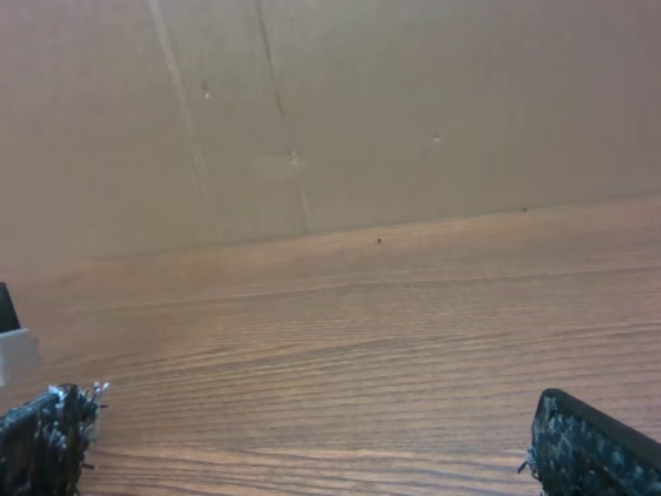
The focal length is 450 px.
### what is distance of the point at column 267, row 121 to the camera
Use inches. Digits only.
23.7

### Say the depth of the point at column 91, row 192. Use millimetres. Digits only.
694

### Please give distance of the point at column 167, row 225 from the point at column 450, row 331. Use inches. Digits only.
19.0

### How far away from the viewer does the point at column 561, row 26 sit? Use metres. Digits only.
0.503

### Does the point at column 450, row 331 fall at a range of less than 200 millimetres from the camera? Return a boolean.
false

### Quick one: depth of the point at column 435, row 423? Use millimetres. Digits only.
317

